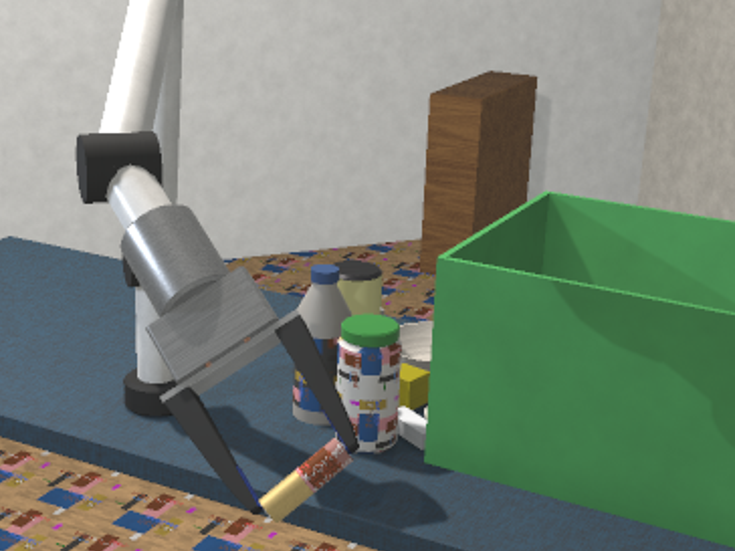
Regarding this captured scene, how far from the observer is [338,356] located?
1.283m

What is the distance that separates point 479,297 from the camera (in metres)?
1.204

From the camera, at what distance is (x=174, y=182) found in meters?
1.282

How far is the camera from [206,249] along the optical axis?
95.7cm

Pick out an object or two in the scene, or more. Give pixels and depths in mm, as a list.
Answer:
- jar (370,378): 1263 mm
- battery (305,481): 878 mm

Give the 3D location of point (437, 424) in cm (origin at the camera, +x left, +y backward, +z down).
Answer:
(-7.0, -126.5, 15.0)

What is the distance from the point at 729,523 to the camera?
3.764 feet

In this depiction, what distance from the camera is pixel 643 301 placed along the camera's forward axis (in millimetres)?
1129

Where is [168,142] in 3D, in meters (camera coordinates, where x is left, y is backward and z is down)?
(0.198, -1.252, -0.132)

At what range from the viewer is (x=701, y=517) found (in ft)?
3.801

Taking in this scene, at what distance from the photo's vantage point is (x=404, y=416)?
1343 millimetres

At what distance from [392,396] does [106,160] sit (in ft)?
1.407

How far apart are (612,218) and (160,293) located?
2.157 feet

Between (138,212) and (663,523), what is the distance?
0.570m
